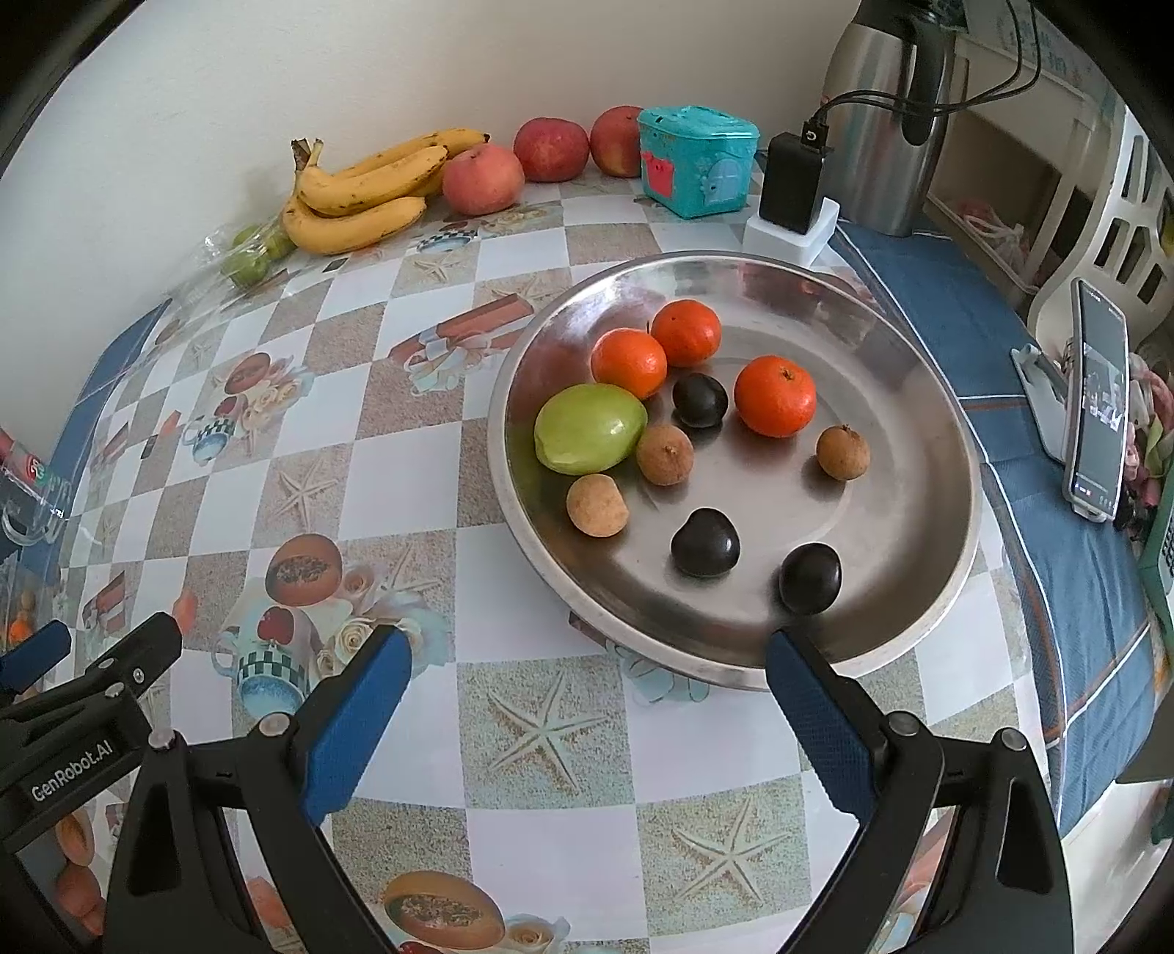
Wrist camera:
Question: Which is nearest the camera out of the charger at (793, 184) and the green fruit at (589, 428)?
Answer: green fruit

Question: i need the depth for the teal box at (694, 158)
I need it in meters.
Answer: 0.252

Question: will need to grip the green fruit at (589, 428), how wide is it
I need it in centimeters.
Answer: 5.0

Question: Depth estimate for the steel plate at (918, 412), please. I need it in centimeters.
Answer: 18.8

